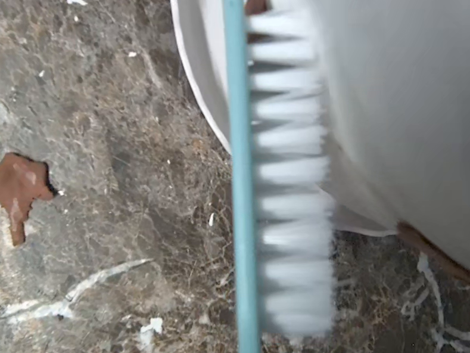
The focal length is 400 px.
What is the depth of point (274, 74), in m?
0.08
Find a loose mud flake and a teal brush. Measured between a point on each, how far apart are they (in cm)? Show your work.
Loose mud flake: pixel (21, 189), depth ≈ 18.7 cm
Teal brush: pixel (240, 172), depth ≈ 7.5 cm
Gap in the image plane ≈ 10.5 cm
Depth gap = 18.7 − 7.5 = 11.2 cm
Straight-line distance = √(gap in the image plane² + depth gap²) = √(10.5² + 11.2²) = 15.4 cm
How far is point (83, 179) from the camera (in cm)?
19.4
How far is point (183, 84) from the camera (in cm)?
19.9
